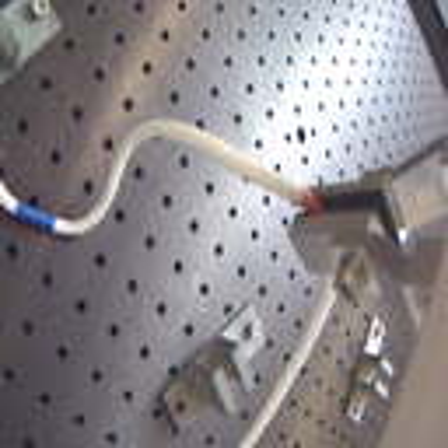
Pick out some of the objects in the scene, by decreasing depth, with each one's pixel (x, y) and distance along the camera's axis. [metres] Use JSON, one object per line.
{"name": "gray metal bracket", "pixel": [365, 383], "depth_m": 0.367}
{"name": "gray metal bracket", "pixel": [208, 379], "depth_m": 0.246}

